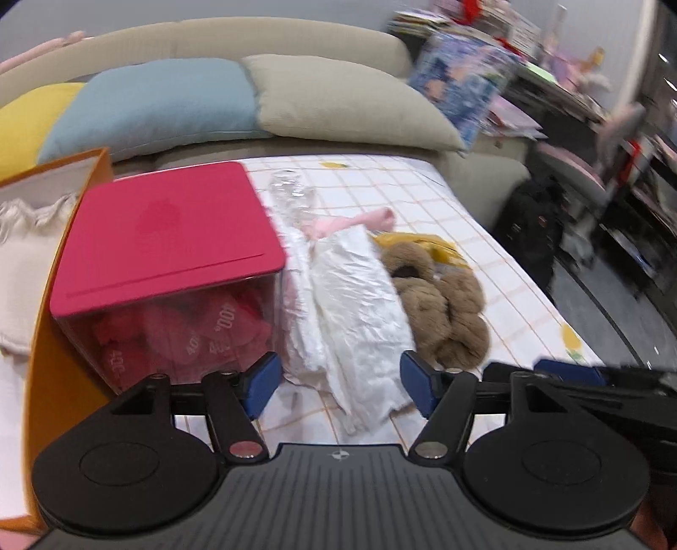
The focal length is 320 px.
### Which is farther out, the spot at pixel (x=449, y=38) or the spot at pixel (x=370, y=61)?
spot at pixel (x=370, y=61)

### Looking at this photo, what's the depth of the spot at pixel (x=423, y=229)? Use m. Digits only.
0.400

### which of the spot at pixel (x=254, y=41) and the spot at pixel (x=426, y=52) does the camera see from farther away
spot at pixel (x=254, y=41)

